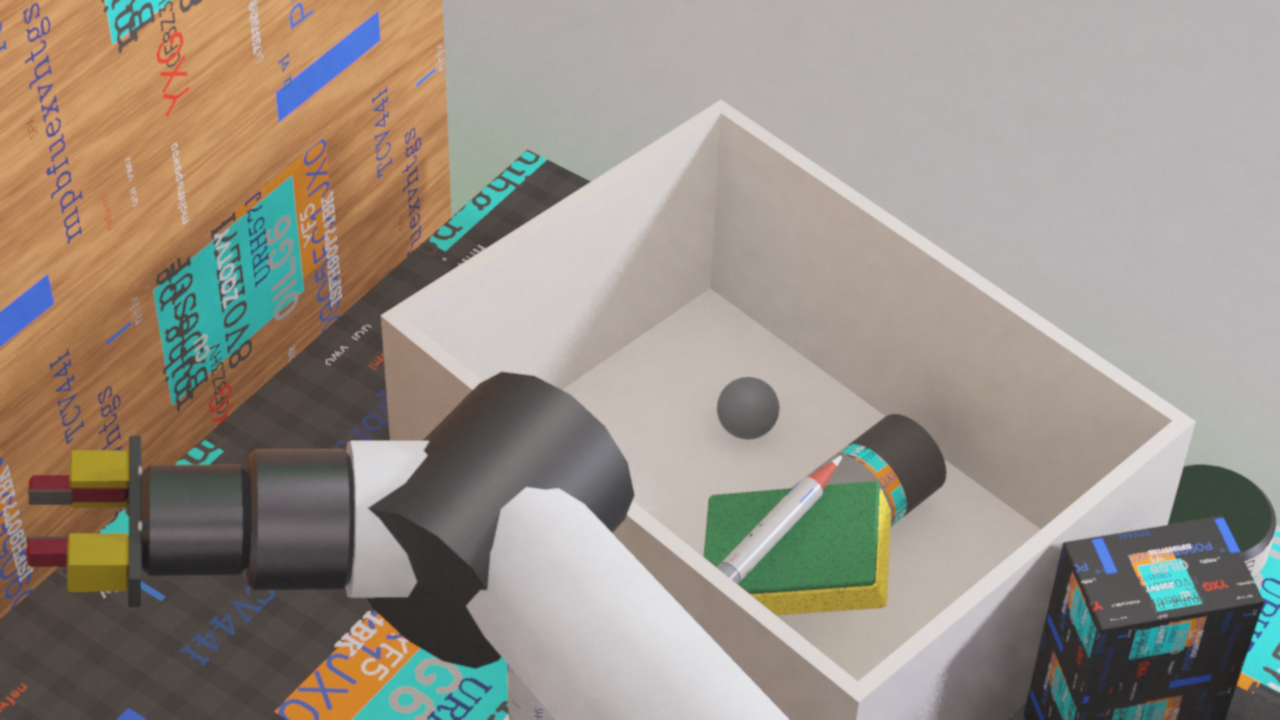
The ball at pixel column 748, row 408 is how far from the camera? 5.5 ft.
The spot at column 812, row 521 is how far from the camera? 5.0 ft.
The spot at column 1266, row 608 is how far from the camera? 5.4 ft.
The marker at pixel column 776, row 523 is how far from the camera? 5.0 ft.
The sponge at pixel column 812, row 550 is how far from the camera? 5.0 ft.
